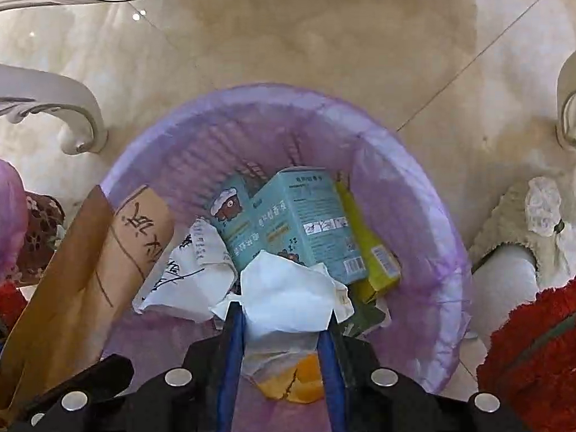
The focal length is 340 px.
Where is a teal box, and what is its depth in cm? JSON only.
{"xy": [300, 220], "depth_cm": 21.4}
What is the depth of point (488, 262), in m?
0.322
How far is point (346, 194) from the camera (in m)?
0.245
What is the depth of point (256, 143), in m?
0.216
